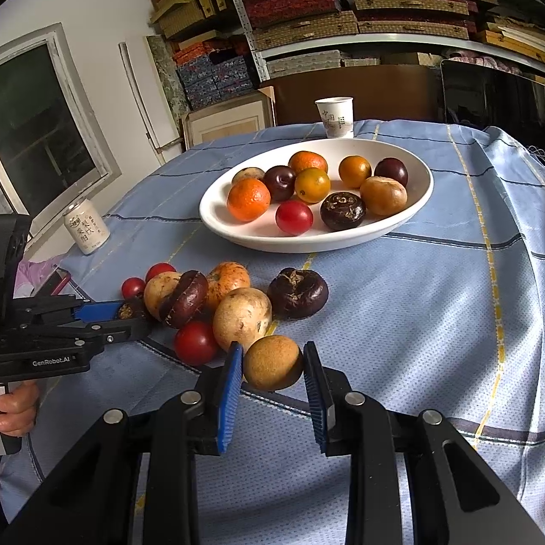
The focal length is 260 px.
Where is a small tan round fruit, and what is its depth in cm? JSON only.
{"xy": [273, 362], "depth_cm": 11.1}
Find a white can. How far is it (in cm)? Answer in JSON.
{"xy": [85, 224], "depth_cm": 34.1}
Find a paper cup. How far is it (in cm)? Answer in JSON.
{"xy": [336, 114], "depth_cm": 39.5}
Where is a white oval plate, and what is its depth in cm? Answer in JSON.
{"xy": [374, 150], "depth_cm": 30.1}
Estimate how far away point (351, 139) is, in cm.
32.3
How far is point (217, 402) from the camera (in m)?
0.077
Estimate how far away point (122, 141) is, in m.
1.150
